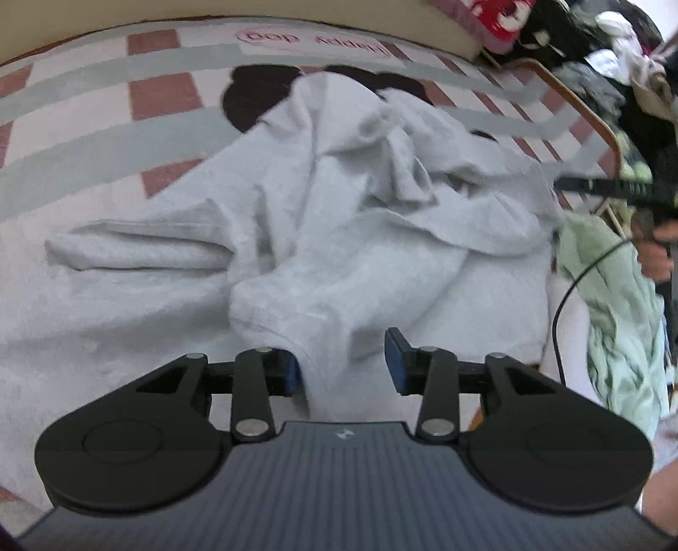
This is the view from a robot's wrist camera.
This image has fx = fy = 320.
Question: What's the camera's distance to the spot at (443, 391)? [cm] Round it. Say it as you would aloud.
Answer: eight centimetres

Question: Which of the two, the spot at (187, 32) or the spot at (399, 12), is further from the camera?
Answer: the spot at (399, 12)

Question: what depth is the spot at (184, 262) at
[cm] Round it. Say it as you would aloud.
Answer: eighteen centimetres

